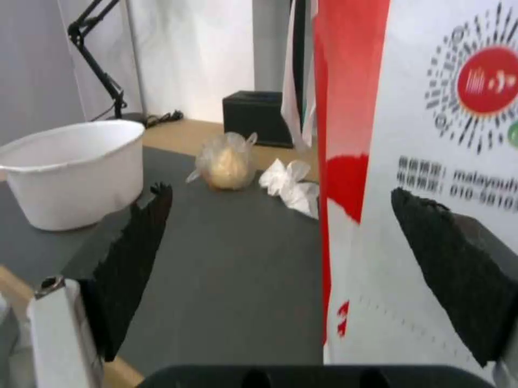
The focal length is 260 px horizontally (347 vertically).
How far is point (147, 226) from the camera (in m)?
0.098
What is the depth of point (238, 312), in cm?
29.0
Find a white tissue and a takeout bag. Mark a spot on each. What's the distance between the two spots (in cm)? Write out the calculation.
White tissue: pixel (279, 179), depth ~ 48.6 cm
Takeout bag: pixel (416, 76), depth ~ 12.6 cm
Gap across the image ~ 4.6 cm
Depth gap = 48.6 - 12.6 = 36.0 cm
Straight-line distance = sqrt(gap across the image**2 + depth gap**2) = sqrt(4.6**2 + 36.0**2) = 36.3 cm
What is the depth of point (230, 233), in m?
0.406
